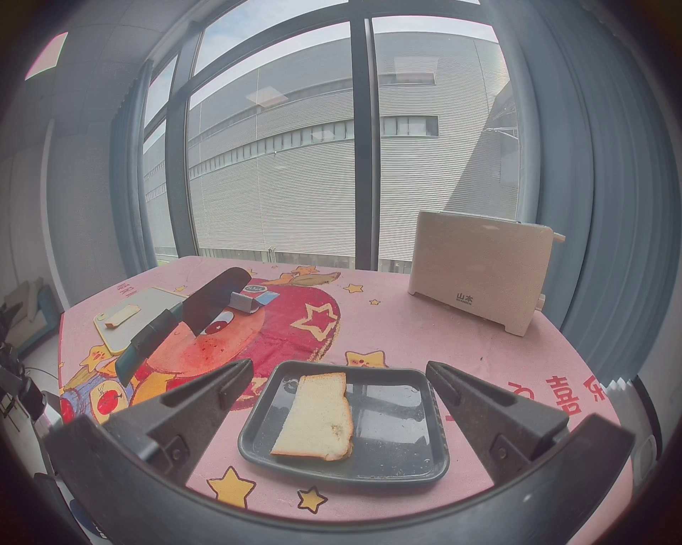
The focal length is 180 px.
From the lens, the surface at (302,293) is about 13.9 inches away.
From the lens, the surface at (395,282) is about 15.3 inches away.
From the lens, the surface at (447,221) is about 10.2 inches away.
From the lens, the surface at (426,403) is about 5.3 inches away.
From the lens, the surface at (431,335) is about 8.9 inches away.
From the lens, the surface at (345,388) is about 6.2 inches away.
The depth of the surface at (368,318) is 10.8 inches.
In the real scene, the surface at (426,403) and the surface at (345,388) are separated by 3.0 inches, point to point.
